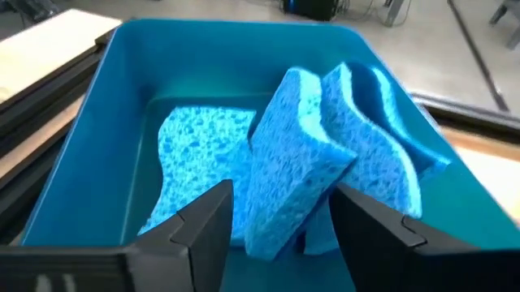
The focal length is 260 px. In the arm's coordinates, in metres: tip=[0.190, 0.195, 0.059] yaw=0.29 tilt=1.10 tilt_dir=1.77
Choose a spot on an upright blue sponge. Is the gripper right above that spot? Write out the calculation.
Upright blue sponge: pixel (292, 178)
Where the gripper would land: (285, 194)
Gap right in the picture ≈ 0.002 m
Gap up in the picture ≈ 0.006 m
Picture right, in the arm's axes = (cos(yaw), sin(yaw)) = (cos(0.29), sin(0.29)) = (0.958, 0.286)
Picture up, in the arm's axes = (-sin(yaw), cos(yaw)) = (-0.286, 0.958)
Move = gap right * picture right + gap up * picture up = 0.002 * (0.958, 0.286) + 0.006 * (-0.286, 0.958) = (0.000, 0.006) m
New position = tip + move = (0.190, 0.195) + (0.000, 0.006) = (0.190, 0.201) m
Distance to move = sqrt(0.000^2 + 0.006^2) = 0.006 m
Lined up (within 0.02 m)? 0.006 < 0.02, so yes
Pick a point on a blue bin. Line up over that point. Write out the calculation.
Blue bin: pixel (106, 122)
Where the gripper would land: (285, 194)
Gap right in the picture ≈ -0.098 m
Gap up in the picture ≈ 0.052 m
Picture right, in the arm's axes = (cos(yaw), sin(yaw)) = (cos(0.29), sin(0.29)) = (0.958, 0.286)
Picture up, in the arm's axes = (-sin(yaw), cos(yaw)) = (-0.286, 0.958)
Move = gap right * picture right + gap up * picture up = -0.098 * (0.958, 0.286) + 0.052 * (-0.286, 0.958) = (-0.109, 0.022) m
New position = tip + move = (0.190, 0.195) + (-0.109, 0.022) = (0.081, 0.217) m
Distance to move = sqrt((-0.109)^2 + 0.022^2) = 0.111 m
Already lined up (within 0.02 m)? 0.111 >= 0.02, so no
